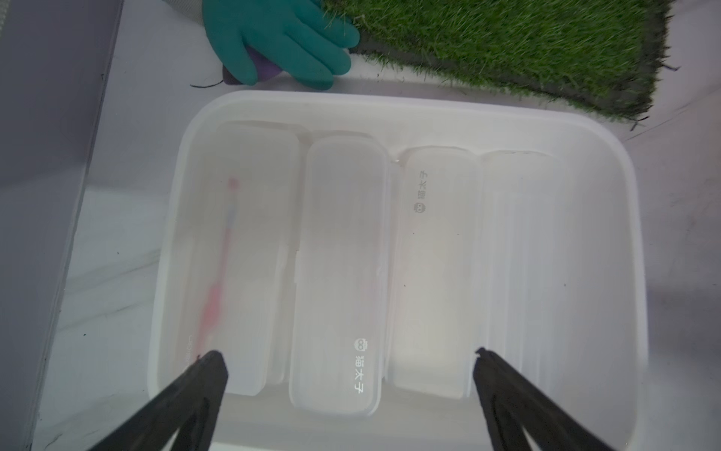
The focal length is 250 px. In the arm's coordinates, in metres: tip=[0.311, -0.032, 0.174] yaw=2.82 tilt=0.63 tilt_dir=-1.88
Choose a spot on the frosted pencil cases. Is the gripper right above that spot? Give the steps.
Frosted pencil cases: at (339, 254)
Spot straight below the gripper: (355, 311)
Offset right in the picture ≈ -0.014 m
Offset up in the picture ≈ 0.044 m
Picture right, in the arm's axes = (cos(yaw), sin(yaw)) = (cos(2.82), sin(2.82)) = (-0.949, 0.316)
Picture up, in the arm's axes = (-sin(yaw), cos(yaw)) = (-0.316, -0.949)
Move = offset right · picture right + offset up · picture up = -0.014 · (-0.949, 0.316) + 0.044 · (-0.316, -0.949) = (-0.001, -0.046) m
New position = tip + move = (0.311, -0.032) + (-0.001, -0.046) = (0.310, -0.078) m
Length of the move = √((-0.001)² + (-0.046)²) = 0.046 m
Lined up (within 0.02 m)? 0.046 ≥ 0.02, so no
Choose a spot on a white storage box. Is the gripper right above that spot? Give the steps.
White storage box: at (429, 106)
Spot straight below the gripper: (355, 311)
Offset right in the picture ≈ 0.059 m
Offset up in the picture ≈ 0.151 m
Picture right, in the arm's axes = (cos(yaw), sin(yaw)) = (cos(2.82), sin(2.82)) = (-0.949, 0.316)
Picture up, in the arm's axes = (-sin(yaw), cos(yaw)) = (-0.316, -0.949)
Move = offset right · picture right + offset up · picture up = 0.059 · (-0.949, 0.316) + 0.151 · (-0.316, -0.949) = (-0.104, -0.125) m
New position = tip + move = (0.311, -0.032) + (-0.104, -0.125) = (0.207, -0.157) m
Length of the move = √((-0.104)² + (-0.125)²) = 0.163 m
Lined up (within 0.02 m)? 0.163 ≥ 0.02, so no
